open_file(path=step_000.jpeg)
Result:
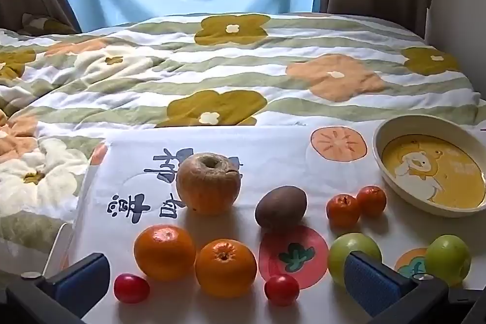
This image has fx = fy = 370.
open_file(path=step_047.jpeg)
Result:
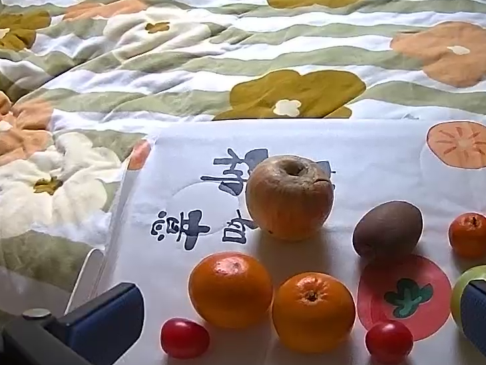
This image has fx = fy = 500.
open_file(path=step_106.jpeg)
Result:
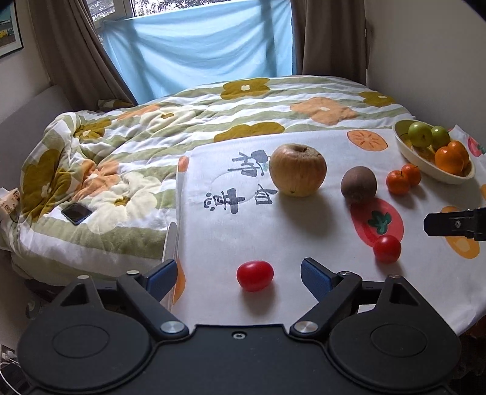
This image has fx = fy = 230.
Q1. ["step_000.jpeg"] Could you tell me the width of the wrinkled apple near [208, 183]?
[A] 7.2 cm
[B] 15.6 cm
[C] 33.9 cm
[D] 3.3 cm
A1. [A]

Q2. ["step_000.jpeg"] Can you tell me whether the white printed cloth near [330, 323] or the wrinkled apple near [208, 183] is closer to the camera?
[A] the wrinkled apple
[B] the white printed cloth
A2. [B]

